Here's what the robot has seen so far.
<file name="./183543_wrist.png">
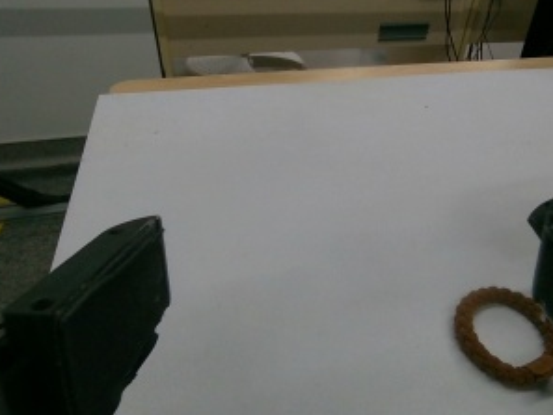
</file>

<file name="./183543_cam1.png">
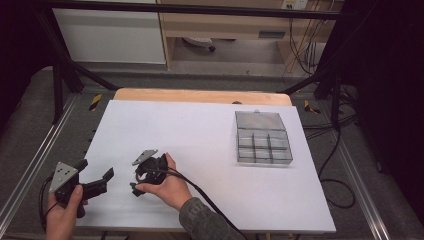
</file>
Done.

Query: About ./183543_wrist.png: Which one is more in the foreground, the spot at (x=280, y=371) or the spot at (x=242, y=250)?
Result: the spot at (x=280, y=371)
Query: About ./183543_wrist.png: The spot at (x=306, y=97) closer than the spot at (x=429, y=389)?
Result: no
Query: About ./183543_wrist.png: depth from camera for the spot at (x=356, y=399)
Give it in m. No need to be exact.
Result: 0.17 metres
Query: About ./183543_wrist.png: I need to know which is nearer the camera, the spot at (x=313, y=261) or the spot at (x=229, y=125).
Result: the spot at (x=313, y=261)
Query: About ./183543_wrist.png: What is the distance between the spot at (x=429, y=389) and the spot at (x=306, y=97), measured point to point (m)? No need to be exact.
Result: 0.32 metres
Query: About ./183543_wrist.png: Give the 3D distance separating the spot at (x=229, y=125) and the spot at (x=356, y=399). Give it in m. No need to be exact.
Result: 0.26 metres
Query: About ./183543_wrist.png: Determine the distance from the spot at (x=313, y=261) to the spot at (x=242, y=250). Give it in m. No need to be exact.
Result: 0.04 metres
